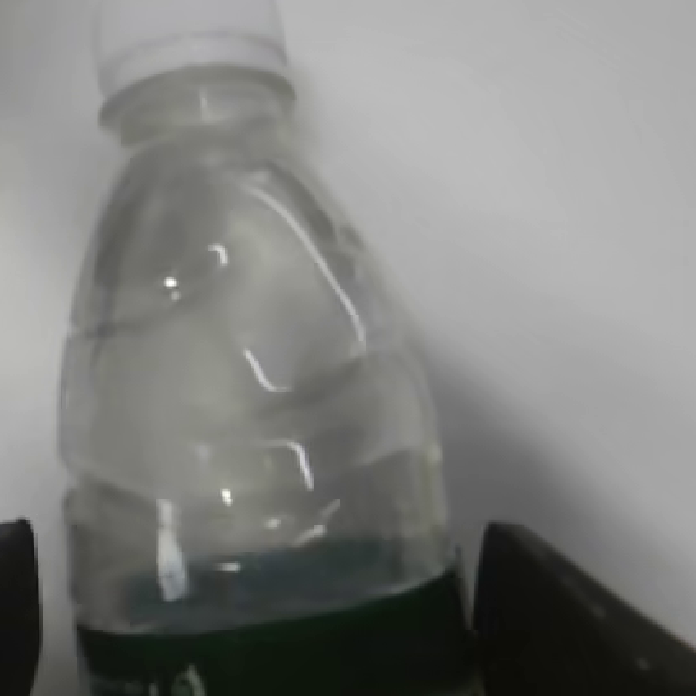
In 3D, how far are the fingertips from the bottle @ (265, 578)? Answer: The gap is 19 mm.
